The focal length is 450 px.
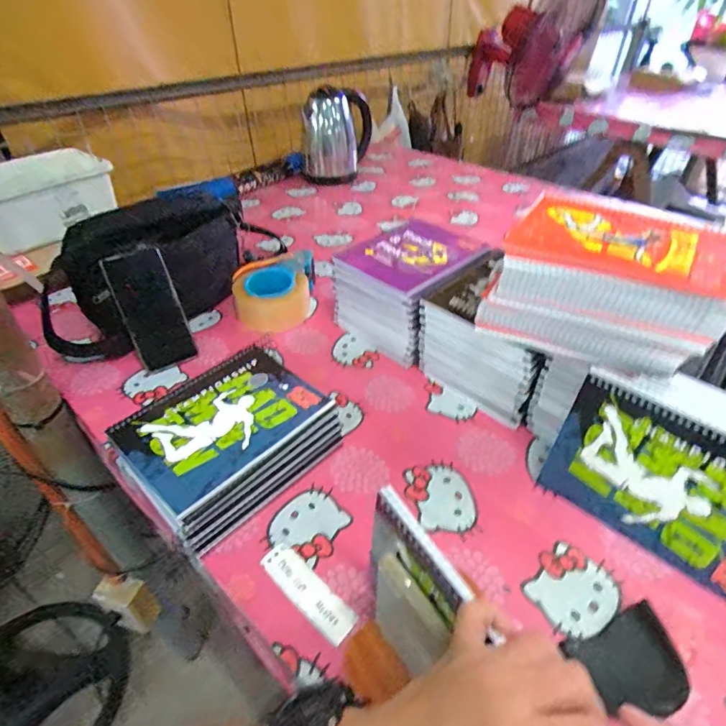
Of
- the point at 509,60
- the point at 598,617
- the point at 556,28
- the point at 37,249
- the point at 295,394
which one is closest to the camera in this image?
the point at 598,617

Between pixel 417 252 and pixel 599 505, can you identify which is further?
pixel 417 252

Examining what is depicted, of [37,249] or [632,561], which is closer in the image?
[632,561]

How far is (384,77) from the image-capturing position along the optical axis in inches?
60.83

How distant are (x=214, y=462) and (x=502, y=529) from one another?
11.87 inches

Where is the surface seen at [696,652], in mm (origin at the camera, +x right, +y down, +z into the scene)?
(276, 240, 375)

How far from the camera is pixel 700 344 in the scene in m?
0.408

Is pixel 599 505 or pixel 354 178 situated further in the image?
pixel 354 178

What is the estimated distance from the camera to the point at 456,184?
120.7cm

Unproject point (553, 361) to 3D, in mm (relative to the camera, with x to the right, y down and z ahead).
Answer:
(211, -2, 502)

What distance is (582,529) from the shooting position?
1.523 feet

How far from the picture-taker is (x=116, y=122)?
1.029m

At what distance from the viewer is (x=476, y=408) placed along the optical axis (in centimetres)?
59.6

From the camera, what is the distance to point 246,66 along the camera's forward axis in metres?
1.410

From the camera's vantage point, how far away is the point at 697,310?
0.395 meters

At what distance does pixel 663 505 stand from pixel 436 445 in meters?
0.231

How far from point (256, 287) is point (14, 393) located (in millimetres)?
349

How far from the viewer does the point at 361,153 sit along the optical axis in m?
1.274

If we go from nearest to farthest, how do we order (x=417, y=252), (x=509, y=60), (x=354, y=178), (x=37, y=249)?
(x=417, y=252), (x=37, y=249), (x=354, y=178), (x=509, y=60)

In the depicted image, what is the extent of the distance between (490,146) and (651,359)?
6.985 feet

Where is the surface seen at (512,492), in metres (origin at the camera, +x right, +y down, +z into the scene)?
(0.165, 0.143, 0.500)

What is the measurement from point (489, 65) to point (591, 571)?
1.988 m

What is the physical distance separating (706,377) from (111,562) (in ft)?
2.978
